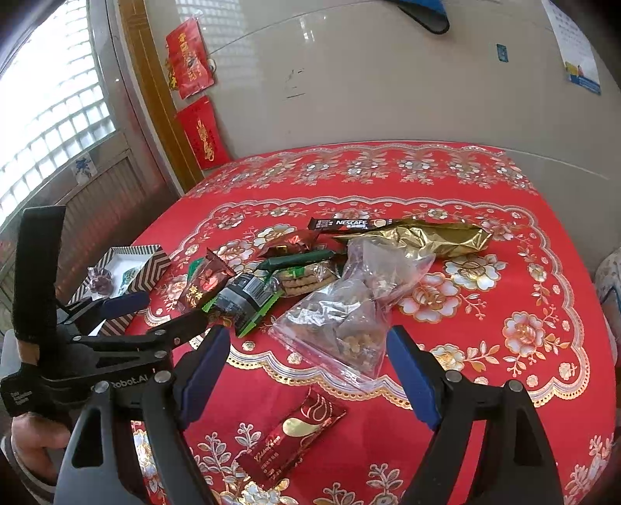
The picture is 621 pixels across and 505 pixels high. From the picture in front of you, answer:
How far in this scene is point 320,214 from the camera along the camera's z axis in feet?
1.105

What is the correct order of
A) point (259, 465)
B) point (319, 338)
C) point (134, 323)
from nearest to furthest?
1. point (259, 465)
2. point (319, 338)
3. point (134, 323)

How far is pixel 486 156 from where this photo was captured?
37.8 centimetres

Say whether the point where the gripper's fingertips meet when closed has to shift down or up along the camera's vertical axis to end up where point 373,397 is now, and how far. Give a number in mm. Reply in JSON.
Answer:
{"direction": "down", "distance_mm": 61}

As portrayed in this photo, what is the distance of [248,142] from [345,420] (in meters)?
0.752

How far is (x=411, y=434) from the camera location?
0.392 feet

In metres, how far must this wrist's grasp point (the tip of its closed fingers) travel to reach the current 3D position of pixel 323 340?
0.053

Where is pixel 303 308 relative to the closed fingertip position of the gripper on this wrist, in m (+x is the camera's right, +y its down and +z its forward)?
(-0.005, 0.001, 0.060)

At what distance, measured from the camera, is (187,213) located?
47.9 centimetres

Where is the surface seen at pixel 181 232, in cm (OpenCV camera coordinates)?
(-24.6, -5.7, 41.5)

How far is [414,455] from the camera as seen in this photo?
107 mm

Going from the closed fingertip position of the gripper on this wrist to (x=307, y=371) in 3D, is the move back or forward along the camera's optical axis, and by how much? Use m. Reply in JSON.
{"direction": "forward", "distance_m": 0.047}

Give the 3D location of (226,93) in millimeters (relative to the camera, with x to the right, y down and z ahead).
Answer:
(-249, -514, 564)

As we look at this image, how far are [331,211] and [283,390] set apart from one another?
24.6 cm

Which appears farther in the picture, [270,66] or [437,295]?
[270,66]

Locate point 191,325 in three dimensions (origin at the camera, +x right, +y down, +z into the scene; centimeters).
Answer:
(-8.1, 4.4, 14.8)

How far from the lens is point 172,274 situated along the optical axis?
320 millimetres

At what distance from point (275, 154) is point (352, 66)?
329 millimetres

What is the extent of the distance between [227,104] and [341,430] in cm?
80.4

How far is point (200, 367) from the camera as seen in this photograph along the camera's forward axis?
0.255 feet

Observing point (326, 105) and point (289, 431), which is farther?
point (326, 105)

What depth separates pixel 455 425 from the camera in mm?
48

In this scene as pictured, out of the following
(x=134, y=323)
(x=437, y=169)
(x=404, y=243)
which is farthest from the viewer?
(x=437, y=169)

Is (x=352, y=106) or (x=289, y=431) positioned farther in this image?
(x=352, y=106)

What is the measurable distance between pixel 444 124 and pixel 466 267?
454mm

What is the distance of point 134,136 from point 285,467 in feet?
2.996

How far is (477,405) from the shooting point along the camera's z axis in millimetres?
55
